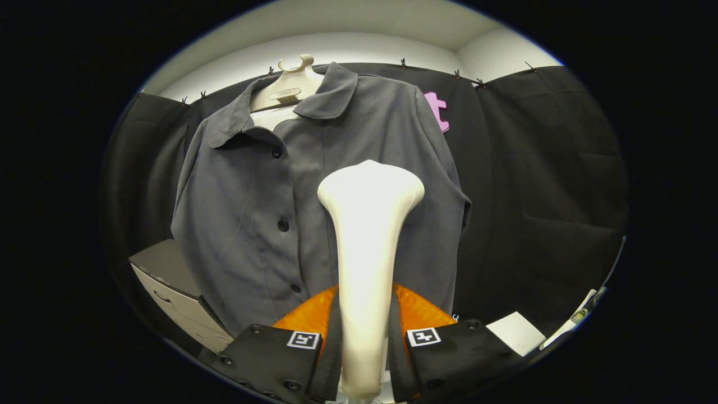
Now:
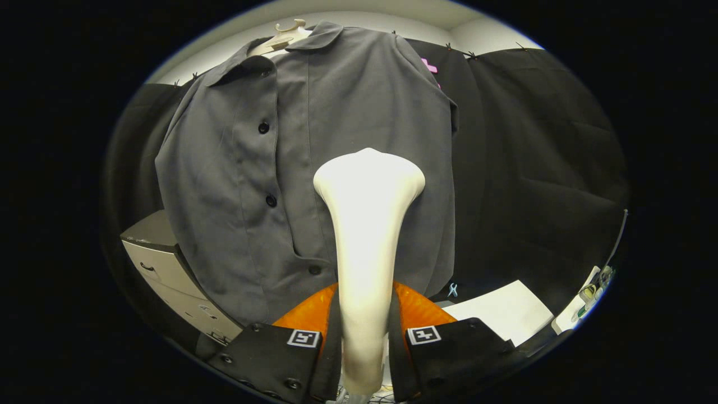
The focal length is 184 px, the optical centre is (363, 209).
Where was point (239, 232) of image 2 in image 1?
[263, 304]
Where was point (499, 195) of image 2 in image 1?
[502, 235]
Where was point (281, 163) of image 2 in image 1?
[302, 259]
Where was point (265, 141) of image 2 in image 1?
[284, 238]
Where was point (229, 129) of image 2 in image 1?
[243, 212]
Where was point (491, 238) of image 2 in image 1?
[493, 276]
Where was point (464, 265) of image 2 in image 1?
[465, 302]
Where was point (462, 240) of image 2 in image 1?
[465, 279]
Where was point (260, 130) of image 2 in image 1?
[277, 224]
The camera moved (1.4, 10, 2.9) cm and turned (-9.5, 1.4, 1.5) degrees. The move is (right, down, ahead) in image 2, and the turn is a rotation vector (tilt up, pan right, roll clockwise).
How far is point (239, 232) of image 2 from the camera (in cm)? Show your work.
Match in image 1: (263, 304)
Lens distortion: too large to triangulate
Depth by eye ≈ 21.2 cm
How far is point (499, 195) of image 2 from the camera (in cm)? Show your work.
Match in image 1: (502, 235)
Lens distortion: too large to triangulate
Depth by eye ≈ 80.6 cm
